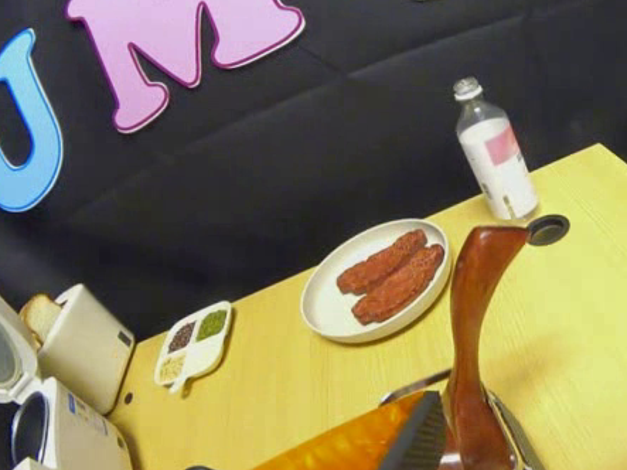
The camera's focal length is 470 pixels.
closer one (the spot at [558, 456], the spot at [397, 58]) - The spot at [558, 456].
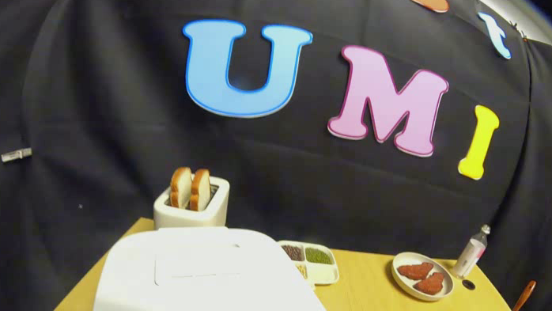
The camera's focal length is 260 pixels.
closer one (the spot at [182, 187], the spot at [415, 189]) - The spot at [182, 187].
